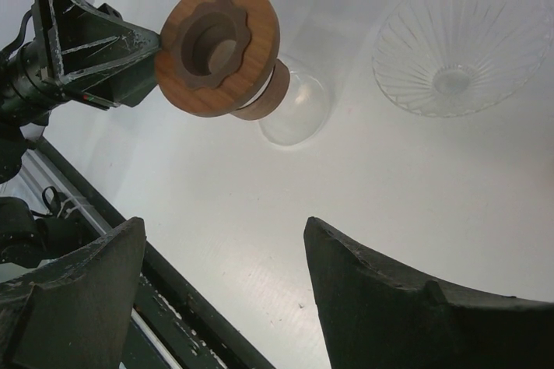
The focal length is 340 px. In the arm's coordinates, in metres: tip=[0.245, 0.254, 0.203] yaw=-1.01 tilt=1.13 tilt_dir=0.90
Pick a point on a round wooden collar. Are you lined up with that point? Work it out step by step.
Round wooden collar: pixel (205, 89)
Where the gripper would land if lowered straight down: (348, 227)
Gap right in the image ~ -0.057 m
Gap up in the image ~ 0.096 m
Image right, in the arm's axes = (cos(yaw), sin(yaw)) = (cos(-1.01), sin(-1.01)) = (0.532, -0.847)
Image up, in the arm's axes = (-sin(yaw), cos(yaw)) = (0.847, 0.532)
Move = gap right * image right + gap up * image up = -0.057 * (0.532, -0.847) + 0.096 * (0.847, 0.532) = (0.051, 0.099) m
New position = tip + move = (0.245, 0.254) + (0.051, 0.099) = (0.296, 0.353) m
Length of the move = sqrt(0.051**2 + 0.099**2) = 0.111 m
Lined up (within 0.02 m)? 0.111 >= 0.02, so no
